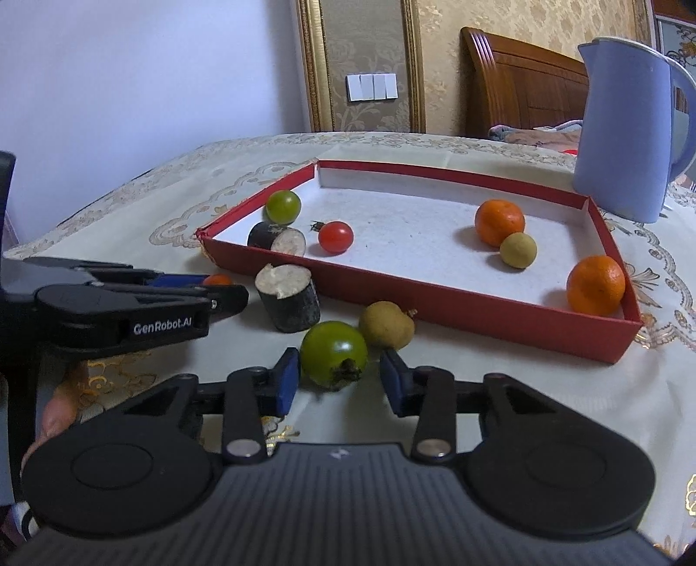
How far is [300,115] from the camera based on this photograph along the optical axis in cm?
99.9

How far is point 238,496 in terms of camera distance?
1.70 inches

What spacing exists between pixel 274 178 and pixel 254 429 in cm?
43.8

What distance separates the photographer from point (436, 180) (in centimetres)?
32.2

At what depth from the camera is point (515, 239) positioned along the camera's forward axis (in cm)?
21.3

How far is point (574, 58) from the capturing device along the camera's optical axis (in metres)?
1.10

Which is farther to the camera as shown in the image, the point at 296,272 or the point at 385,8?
the point at 385,8

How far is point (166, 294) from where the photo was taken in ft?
0.49

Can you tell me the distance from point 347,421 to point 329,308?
8.3 centimetres

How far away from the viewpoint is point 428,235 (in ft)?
0.90

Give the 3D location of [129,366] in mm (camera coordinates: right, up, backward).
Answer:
(-139, -59, -176)

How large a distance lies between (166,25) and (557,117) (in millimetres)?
1613

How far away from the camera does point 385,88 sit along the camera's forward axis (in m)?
0.94

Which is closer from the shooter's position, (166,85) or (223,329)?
(223,329)

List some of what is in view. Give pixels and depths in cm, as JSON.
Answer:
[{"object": "green tomato", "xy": [334, 353], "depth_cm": 13.6}]

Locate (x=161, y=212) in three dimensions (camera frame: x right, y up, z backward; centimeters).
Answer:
(-25.6, 9.3, -40.8)

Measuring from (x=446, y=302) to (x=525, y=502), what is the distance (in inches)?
5.46

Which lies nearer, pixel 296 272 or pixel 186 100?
pixel 296 272
